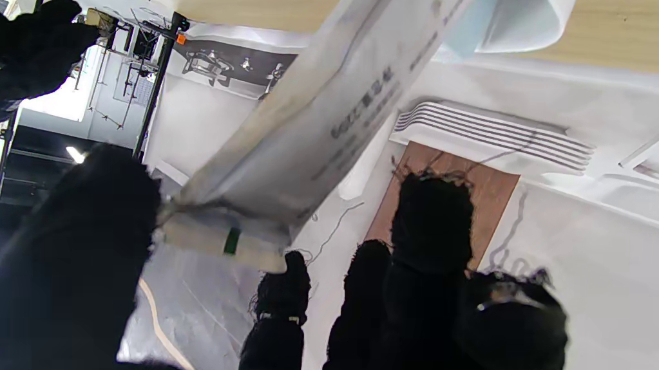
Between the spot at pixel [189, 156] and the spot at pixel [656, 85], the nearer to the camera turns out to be the spot at pixel [656, 85].
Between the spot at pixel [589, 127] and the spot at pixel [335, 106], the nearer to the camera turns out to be the spot at pixel [335, 106].
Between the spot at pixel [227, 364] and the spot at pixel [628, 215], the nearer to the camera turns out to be the spot at pixel [628, 215].
